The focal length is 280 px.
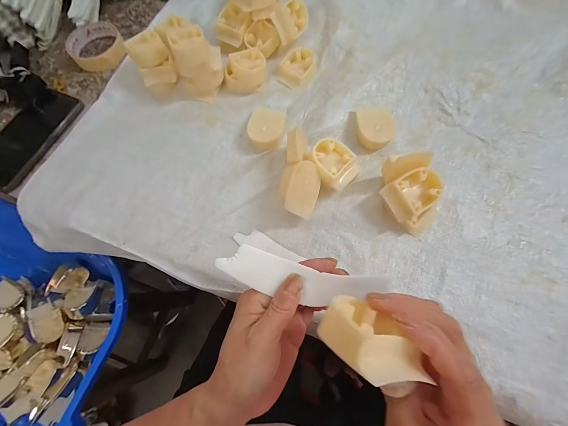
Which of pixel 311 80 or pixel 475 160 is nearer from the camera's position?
pixel 475 160

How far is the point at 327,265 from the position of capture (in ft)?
0.706

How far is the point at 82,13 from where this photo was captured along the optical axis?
0.479m

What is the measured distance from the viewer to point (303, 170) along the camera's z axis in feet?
1.048

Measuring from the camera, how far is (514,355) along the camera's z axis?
286mm

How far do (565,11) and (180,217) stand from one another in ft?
2.111

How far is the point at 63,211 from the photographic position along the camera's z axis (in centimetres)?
35.6

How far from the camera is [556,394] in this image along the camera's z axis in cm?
27.4

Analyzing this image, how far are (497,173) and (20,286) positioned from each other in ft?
2.705

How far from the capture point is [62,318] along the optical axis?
48.5 cm

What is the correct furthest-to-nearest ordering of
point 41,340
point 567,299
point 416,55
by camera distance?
point 41,340
point 416,55
point 567,299

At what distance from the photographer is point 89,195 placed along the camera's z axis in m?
0.367

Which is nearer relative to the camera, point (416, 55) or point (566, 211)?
point (566, 211)

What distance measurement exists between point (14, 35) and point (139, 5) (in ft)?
0.694

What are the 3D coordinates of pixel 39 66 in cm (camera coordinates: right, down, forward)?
(-41.1, -24.7, 46.5)

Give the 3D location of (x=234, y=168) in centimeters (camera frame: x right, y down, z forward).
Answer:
(-6.9, -6.2, 38.0)

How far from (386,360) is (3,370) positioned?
69.1 centimetres

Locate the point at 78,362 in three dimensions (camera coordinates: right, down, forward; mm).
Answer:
(-356, 258, 477)

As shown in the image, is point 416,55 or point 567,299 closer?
point 567,299

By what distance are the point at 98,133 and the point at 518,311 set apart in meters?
0.576

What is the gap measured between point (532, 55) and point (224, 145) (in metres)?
0.478

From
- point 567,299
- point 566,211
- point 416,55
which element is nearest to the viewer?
point 567,299

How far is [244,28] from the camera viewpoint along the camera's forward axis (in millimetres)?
431
